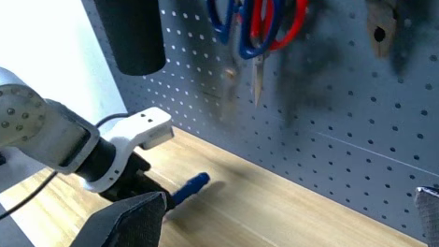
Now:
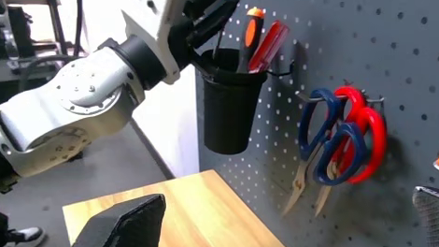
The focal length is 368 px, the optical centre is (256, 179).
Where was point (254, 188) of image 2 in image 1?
[190, 111]
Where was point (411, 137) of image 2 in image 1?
out of view
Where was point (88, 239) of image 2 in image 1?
on the gripper
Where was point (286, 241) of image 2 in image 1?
[238, 150]
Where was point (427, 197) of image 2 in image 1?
on the gripper
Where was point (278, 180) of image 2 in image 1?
[210, 90]
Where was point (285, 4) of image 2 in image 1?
out of view
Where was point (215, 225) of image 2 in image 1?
[163, 160]
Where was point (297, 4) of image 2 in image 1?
out of view
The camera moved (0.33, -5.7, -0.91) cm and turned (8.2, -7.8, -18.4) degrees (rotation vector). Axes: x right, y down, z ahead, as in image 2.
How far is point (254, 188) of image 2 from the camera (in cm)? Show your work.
Match in image 1: (190, 111)
Lens distortion: small
With the camera's turn undone = (190, 111) rotated by (-8.2, 7.8, 18.4) degrees = (256, 155)
Parallax in y = 155 - 188 = -33 px
Pixels from centre = 155 - 179 = -24 px
Depth = (focal length * move down - pixels from centre * move ahead) / parallax = (368 * (-5.7) - (-24) * (-0.91)) / (-33) = (-2097.6 - 21.84) / (-33) = -2119.44 / (-33) = 64.2 cm
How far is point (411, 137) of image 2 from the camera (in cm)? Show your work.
Match in image 1: out of view, so can't triangulate
Depth ≈ 31.8 cm
